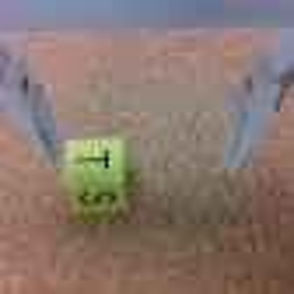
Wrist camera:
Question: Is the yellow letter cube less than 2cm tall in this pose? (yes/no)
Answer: No

